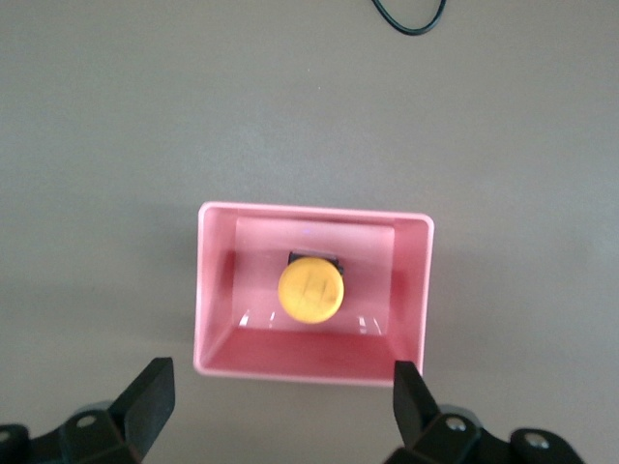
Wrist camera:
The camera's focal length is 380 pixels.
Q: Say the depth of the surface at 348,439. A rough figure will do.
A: About 310 mm
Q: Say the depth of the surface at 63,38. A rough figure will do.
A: About 292 mm
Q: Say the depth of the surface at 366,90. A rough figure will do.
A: About 295 mm
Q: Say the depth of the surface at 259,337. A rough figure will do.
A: About 289 mm
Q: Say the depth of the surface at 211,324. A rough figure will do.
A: About 253 mm
